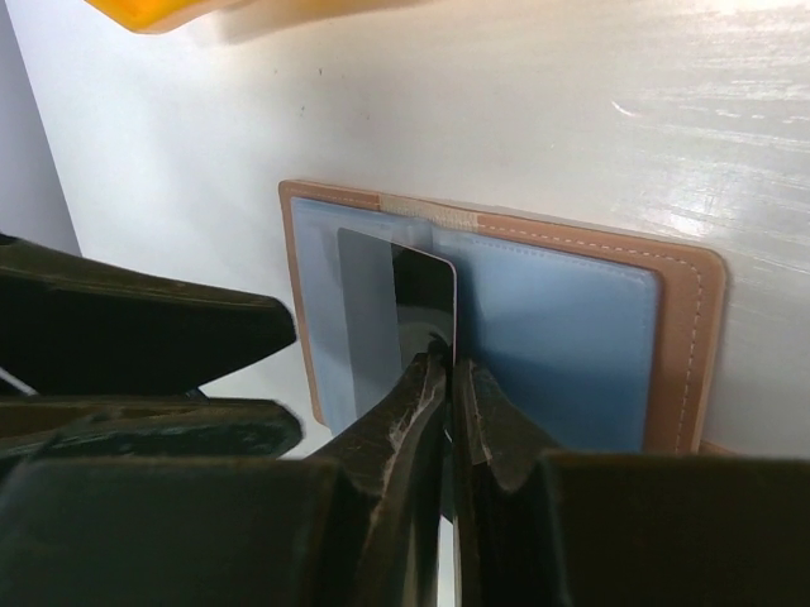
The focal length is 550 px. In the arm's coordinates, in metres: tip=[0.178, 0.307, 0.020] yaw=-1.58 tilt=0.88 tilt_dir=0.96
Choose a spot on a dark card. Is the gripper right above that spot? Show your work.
Dark card: at (423, 294)
Going straight down, the gripper lands at: (450, 367)
Offset right in the picture ≈ -0.016 m
Offset up in the picture ≈ 0.016 m
Picture right, in the arm's axes = (cos(yaw), sin(yaw)) = (cos(-1.58), sin(-1.58)) = (-0.009, -1.000)
Picture up, in the arm's axes = (-sin(yaw), cos(yaw)) = (1.000, -0.009)
Move = offset right × picture right + offset up × picture up = -0.016 × (-0.009, -1.000) + 0.016 × (1.000, -0.009) = (0.016, 0.016) m
New position = tip + move = (0.178, 0.307) + (0.016, 0.016) = (0.194, 0.323) m
Length of the move = √(0.016² + 0.016²) = 0.023 m
Lined up (within 0.02 m)? 0.023 ≥ 0.02, so no
